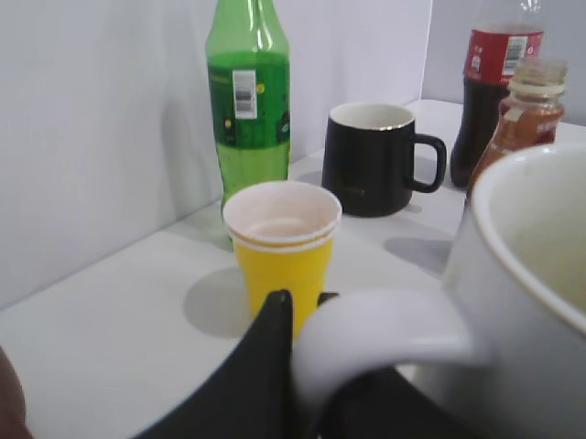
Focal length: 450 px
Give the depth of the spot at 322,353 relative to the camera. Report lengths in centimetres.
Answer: 7.5
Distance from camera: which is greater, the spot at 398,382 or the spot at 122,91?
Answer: spot at 122,91
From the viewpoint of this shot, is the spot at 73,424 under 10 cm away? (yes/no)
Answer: No.
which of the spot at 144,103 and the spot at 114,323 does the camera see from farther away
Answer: spot at 144,103
